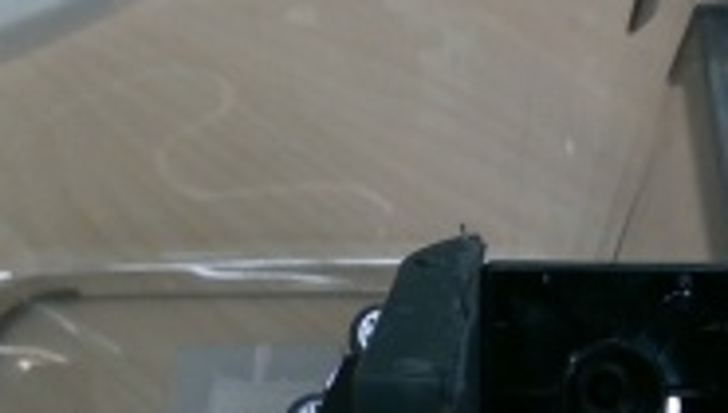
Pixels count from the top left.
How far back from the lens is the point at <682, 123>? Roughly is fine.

~166 mm

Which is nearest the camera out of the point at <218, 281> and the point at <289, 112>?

The point at <289, 112>

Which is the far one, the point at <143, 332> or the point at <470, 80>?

The point at <143, 332>

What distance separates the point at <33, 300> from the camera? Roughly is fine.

~295 mm

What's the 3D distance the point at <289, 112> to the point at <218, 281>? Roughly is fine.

~73 mm

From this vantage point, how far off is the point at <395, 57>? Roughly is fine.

~219 mm

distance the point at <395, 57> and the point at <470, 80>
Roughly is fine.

~20 mm

